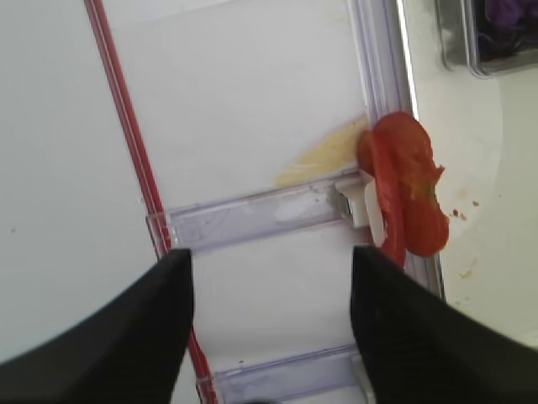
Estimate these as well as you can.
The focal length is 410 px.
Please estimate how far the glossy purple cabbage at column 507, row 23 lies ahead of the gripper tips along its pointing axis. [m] 0.157 meters.
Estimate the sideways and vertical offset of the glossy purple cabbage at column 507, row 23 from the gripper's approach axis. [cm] Right: 14.0 centimeters, up: 6.8 centimeters.
